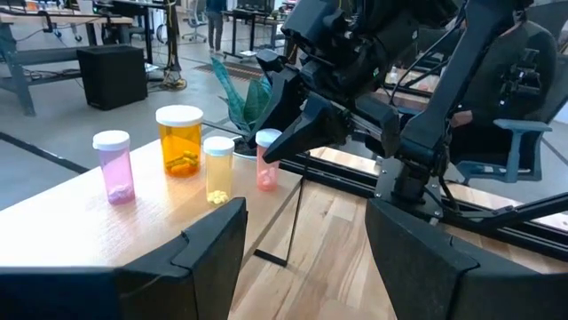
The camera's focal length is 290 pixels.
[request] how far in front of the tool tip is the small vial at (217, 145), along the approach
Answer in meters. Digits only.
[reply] 0.145
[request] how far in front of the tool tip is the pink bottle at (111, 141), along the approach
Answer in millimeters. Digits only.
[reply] 129
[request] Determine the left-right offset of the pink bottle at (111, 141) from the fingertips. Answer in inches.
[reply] 6.1 to the left
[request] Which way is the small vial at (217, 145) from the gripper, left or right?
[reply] left
